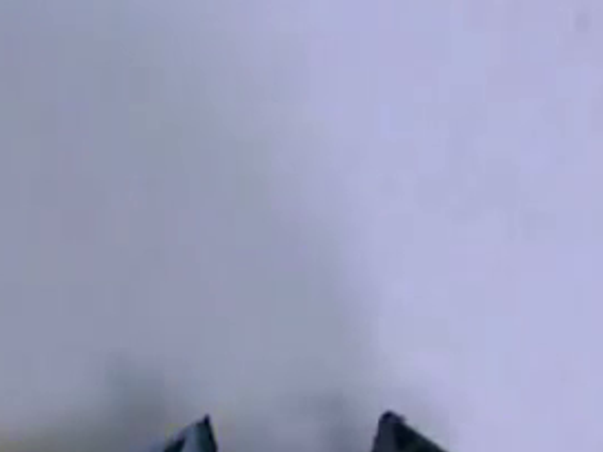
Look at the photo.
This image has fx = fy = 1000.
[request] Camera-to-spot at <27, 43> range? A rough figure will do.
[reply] The depth is 14 centimeters.
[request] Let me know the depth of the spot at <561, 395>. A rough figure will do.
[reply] Approximately 15 centimeters.
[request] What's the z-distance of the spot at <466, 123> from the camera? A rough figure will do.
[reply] The camera is 14 centimeters from the spot at <466, 123>.
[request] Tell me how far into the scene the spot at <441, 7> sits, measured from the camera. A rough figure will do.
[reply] About 14 centimeters.
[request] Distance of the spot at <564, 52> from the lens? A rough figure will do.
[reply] About 15 centimeters from the camera.
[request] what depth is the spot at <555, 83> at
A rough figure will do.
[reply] Looks like 15 centimeters.
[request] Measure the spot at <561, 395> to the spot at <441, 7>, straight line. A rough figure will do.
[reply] Approximately 6 centimeters.
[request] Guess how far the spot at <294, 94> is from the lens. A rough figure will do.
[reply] 14 centimeters.
